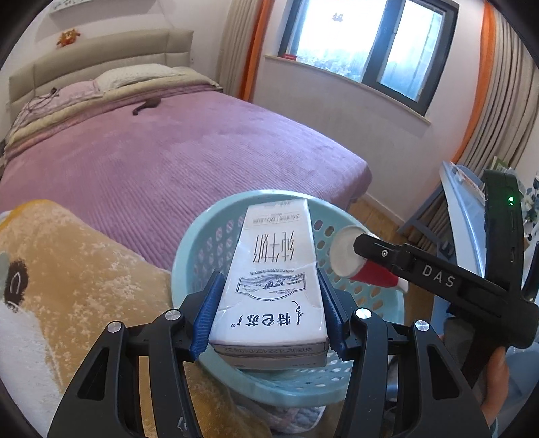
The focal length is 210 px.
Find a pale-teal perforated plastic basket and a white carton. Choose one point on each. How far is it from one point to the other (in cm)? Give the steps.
Pale-teal perforated plastic basket: at (206, 248), depth ≈ 21.4 cm
White carton: at (270, 311), depth ≈ 8.6 cm
Difference in the image plane ≈ 6.9 cm
Depth difference = 21.4 - 8.6 = 12.8 cm
Straight-line distance = sqrt(difference in the image plane^2 + depth difference^2) = sqrt(6.9^2 + 12.8^2) = 14.5 cm
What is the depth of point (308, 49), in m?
1.407
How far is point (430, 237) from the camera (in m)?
1.310
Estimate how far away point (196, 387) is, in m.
0.098
